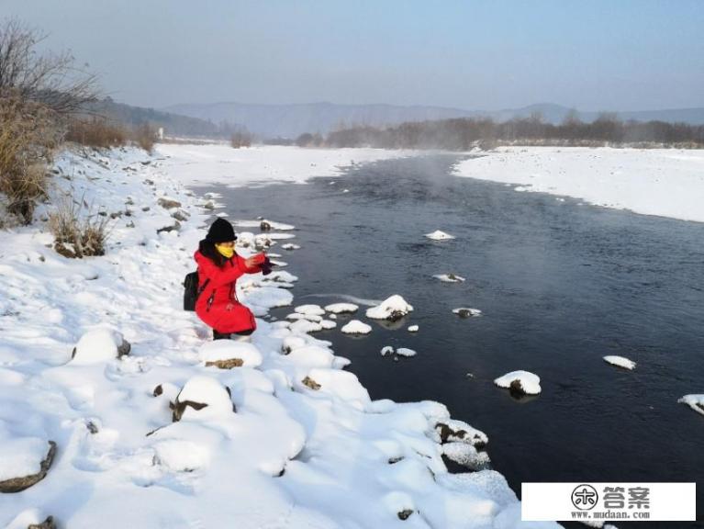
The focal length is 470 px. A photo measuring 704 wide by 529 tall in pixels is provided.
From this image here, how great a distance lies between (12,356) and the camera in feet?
12.8

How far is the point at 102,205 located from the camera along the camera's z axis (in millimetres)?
10273

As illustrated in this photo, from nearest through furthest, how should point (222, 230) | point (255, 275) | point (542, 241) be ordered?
point (222, 230) → point (255, 275) → point (542, 241)

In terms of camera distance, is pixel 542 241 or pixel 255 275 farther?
pixel 542 241

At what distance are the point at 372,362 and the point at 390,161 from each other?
161 feet

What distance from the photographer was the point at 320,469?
339 centimetres

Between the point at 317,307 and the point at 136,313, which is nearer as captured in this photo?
the point at 136,313

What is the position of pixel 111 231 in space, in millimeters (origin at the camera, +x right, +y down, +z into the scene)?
(-4156, -563, 8102)

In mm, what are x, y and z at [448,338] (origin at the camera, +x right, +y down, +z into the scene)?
(1347, 1032, 6551)

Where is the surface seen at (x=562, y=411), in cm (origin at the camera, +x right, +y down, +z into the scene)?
(223, 157, 498)

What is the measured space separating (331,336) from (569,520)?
11.8ft

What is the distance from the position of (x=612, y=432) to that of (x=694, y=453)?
0.67m

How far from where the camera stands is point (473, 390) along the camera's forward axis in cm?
529

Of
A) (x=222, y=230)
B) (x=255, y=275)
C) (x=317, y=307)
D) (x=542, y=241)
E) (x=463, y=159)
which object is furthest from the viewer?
(x=463, y=159)

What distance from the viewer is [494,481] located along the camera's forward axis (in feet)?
12.6

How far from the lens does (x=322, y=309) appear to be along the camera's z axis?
24.1 feet

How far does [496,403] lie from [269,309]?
146 inches

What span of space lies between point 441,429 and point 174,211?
10.6 metres

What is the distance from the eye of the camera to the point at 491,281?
357 inches

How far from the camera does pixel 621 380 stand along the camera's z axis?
5.62 metres

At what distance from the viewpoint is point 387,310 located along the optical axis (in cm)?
717

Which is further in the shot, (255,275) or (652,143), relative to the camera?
(652,143)

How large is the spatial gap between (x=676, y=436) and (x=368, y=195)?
1780cm
